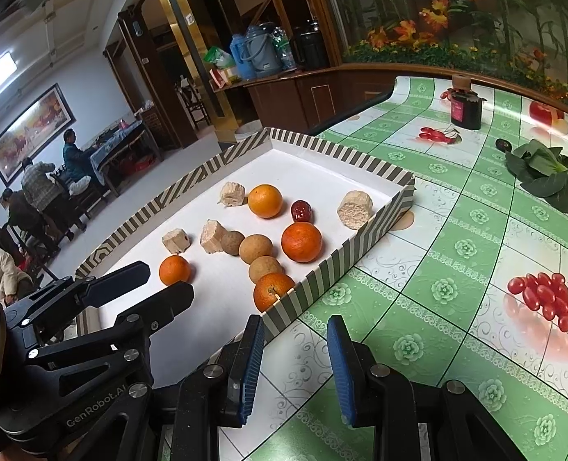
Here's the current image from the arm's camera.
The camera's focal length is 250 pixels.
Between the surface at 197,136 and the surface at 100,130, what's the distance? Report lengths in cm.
193.0 cm

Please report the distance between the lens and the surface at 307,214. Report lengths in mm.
230 mm

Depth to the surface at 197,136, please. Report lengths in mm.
3644 mm

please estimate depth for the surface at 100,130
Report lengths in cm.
337.7 cm

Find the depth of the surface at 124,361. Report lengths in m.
0.076 m

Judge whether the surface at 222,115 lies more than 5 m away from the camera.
no

